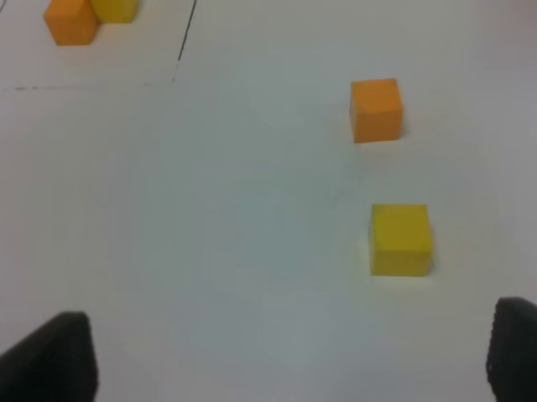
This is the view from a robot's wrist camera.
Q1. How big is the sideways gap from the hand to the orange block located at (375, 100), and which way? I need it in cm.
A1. Roughly 9.5 centimeters to the right for the orange block located at (375, 100).

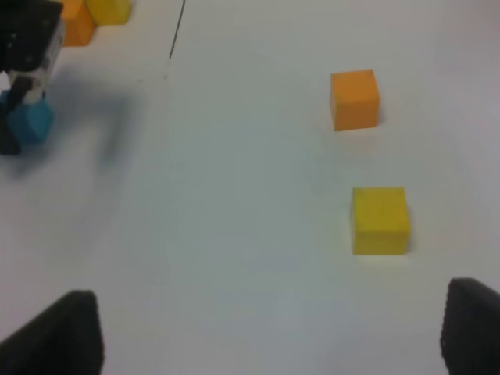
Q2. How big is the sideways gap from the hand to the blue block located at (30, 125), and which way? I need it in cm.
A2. Roughly 18.8 centimeters to the left for the blue block located at (30, 125).

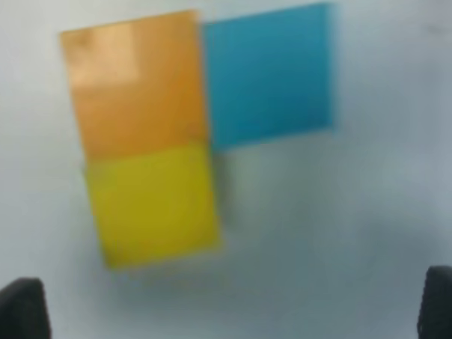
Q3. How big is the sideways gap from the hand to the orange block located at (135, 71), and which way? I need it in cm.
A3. Roughly 3.1 centimeters to the left for the orange block located at (135, 71).

